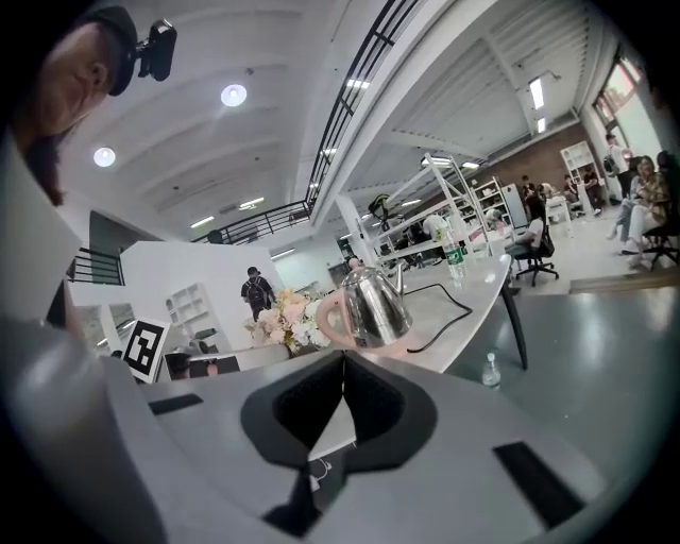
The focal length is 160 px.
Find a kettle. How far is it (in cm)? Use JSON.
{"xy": [376, 318], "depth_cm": 32.1}
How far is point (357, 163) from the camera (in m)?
2.290
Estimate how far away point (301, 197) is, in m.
7.346
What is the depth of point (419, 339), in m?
0.332
